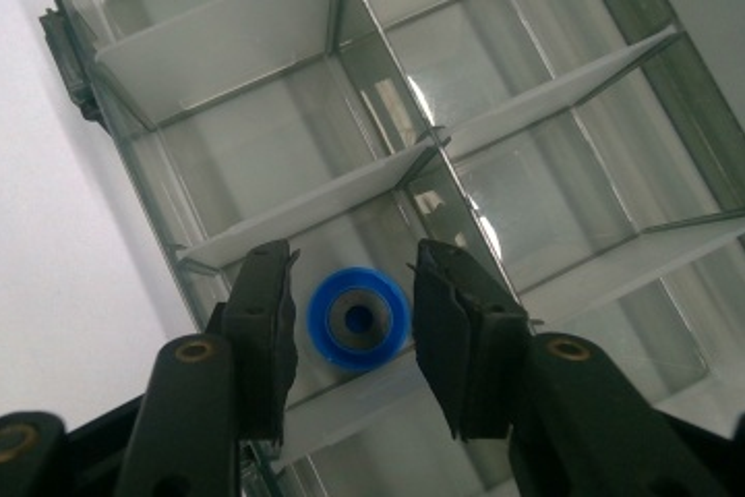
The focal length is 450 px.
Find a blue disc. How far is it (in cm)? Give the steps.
Position in the image: (359, 307)
Edge pixels: (358, 268), (358, 369)
Apparent size = 369 - 268 = 101 px
Real size: about 2.6 cm
Distance = focal length * real size / apparent size = 450 * 2.6 / 101 = 11.6 cm
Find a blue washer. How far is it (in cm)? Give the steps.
Position in the image: (354, 278)
Edge pixels: (323, 354), (395, 282)
Apparent size = sqrt((395 - 323)^2 + (354 - 282)^2) = 102 px
Real size: about 2.6 cm
Distance = focal length * real size / apparent size = 450 * 2.6 / 102 = 11.5 cm
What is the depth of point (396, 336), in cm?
11.6
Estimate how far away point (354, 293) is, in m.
0.118
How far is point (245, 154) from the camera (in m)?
0.140
